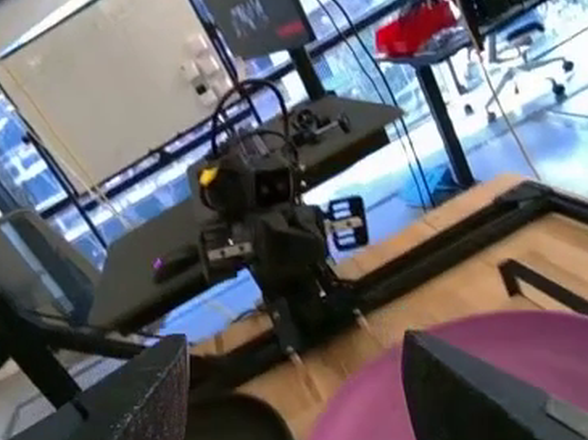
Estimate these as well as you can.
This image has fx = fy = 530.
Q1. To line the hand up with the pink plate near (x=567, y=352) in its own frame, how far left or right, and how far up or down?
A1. 18.0 centimetres to the right, then 10.2 centimetres down

